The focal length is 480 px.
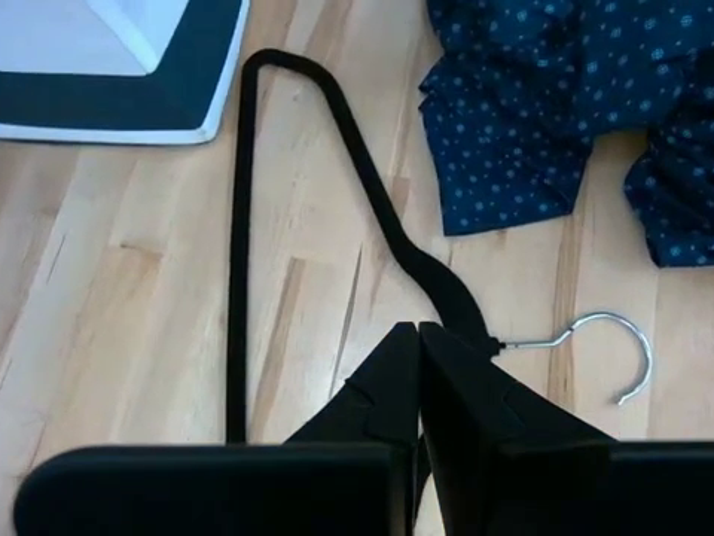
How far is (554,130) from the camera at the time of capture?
0.929 ft

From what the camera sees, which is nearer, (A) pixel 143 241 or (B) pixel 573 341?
(B) pixel 573 341

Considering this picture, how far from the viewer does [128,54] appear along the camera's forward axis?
0.795 ft

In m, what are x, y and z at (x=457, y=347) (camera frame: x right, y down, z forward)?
(0.019, 0.015, 0.090)

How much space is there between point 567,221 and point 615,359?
3.35 inches

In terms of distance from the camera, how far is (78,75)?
0.266 m

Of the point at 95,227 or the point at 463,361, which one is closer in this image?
the point at 463,361

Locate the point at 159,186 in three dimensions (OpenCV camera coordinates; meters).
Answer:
(-0.138, -0.057, 0.347)

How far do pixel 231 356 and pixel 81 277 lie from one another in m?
0.126

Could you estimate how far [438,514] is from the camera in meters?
0.263

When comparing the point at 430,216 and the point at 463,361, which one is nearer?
the point at 463,361

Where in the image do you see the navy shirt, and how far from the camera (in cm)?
[655,131], 25.8 cm

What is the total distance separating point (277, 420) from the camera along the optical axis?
0.293 metres

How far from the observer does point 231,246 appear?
1.057 feet

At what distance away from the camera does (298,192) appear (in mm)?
326

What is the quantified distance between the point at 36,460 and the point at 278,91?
0.947 feet

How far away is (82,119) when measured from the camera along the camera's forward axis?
0.325 metres

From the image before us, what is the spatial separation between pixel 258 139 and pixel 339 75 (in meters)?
0.073
